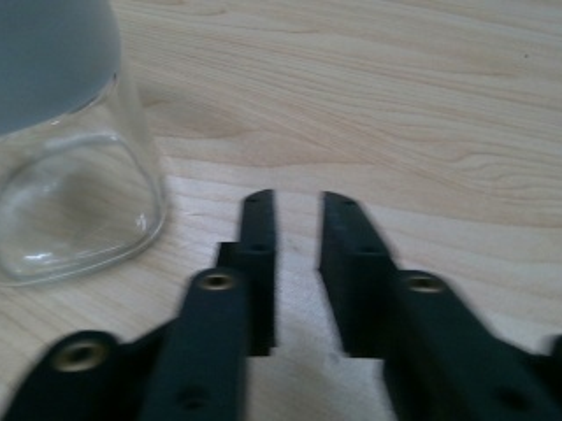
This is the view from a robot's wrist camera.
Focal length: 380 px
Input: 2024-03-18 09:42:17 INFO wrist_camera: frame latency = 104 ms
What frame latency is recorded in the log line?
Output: 104 ms
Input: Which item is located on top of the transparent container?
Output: A grey lid is on top of the transparent container.
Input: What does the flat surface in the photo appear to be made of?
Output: Wood or a wood-look material
Input: Is the jar @ 71,202 at less than 13 inches from the camera?
Output: yep
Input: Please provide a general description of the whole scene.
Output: The photo shows a pale surface with a visible wood grain. A clear container with a grey lid stands at the left, partly outside the frame. The dark, blurred jaws of a gripper extend into view from the bottom, with nothing between them.
Input: I'd like to know the distance between the jar @ 71,202 and the spot at 540,200. Measure in inches. Number only.
Output: 7.9
